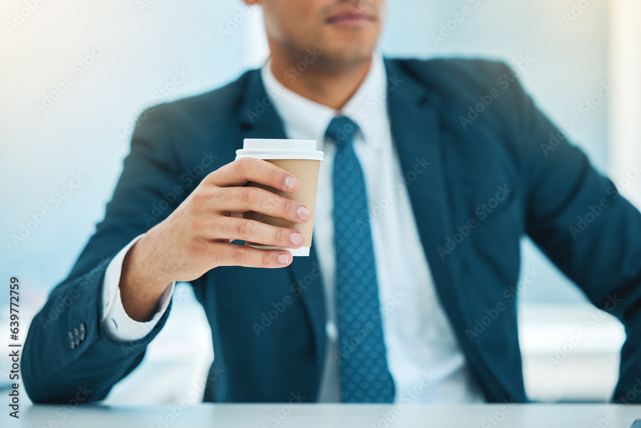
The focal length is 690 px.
From the camera, how far is the blue polka dot tie seen at (356, 278)?
Options: 64.6 in | 116.0 in | 36.0 in | 208.0 in
=> 36.0 in
Tell me how wide the white shirt cuff seen at (116, 308) is.
Options: 9.9 in | 1.6 in | 2.9 in | 5.4 in
=> 2.9 in
Please check if the white dress shirt seen at (395, 253)'s width goes beyond 10 in.
Options: Yes | No
=> Yes
Roughly how long would you say the takeaway coffee cup seen at (300, 168) is?
Options: 4.1 in | 31.8 in | 8.1 in | 16.0 in
=> 4.1 in
Give the true size of the white plastic cup lid seen at (279, 149) along its longest axis.
Options: 4.5 in | 6.6 in | 9.8 in | 3.0 in
=> 3.0 in
